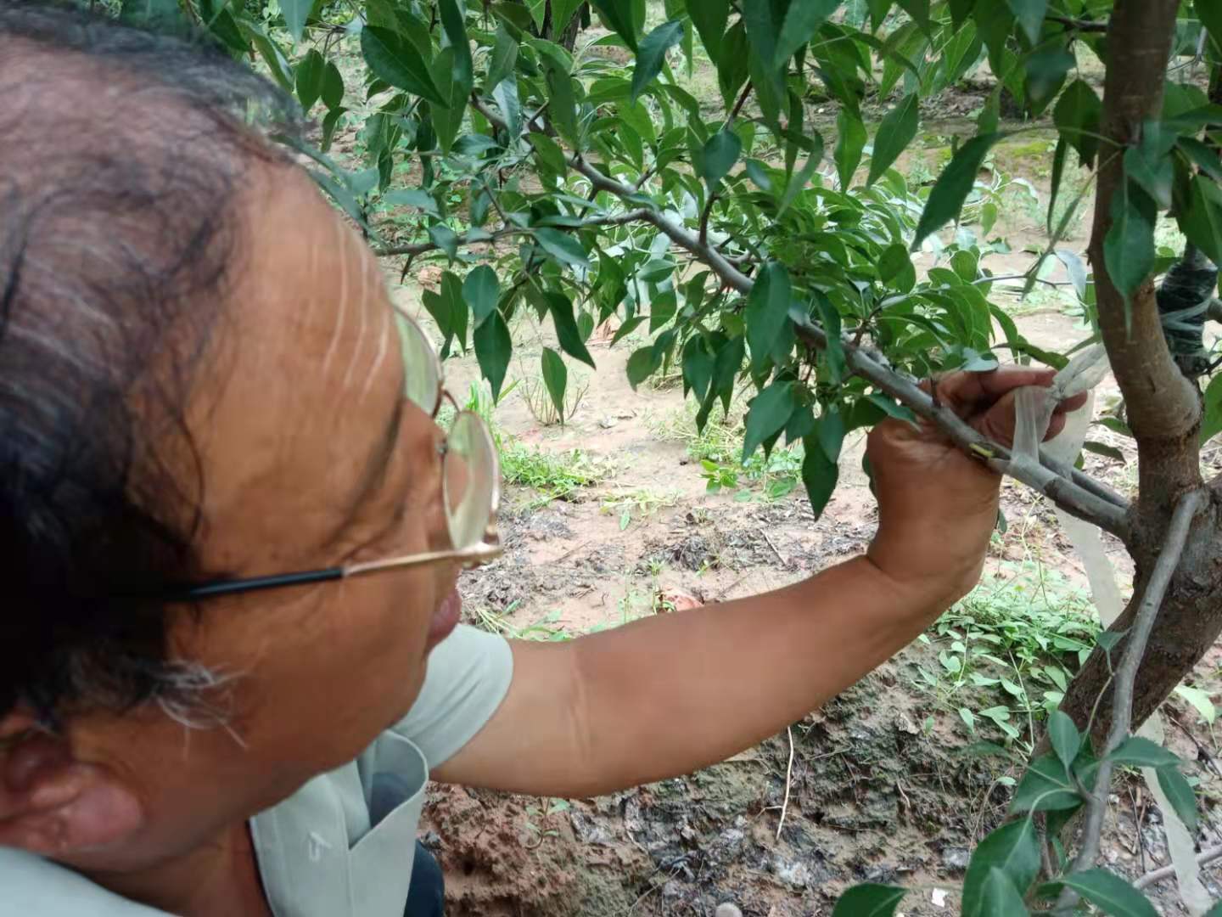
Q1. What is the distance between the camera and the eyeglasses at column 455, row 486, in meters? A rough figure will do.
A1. 0.55 m

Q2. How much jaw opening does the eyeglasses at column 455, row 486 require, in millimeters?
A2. 120 mm

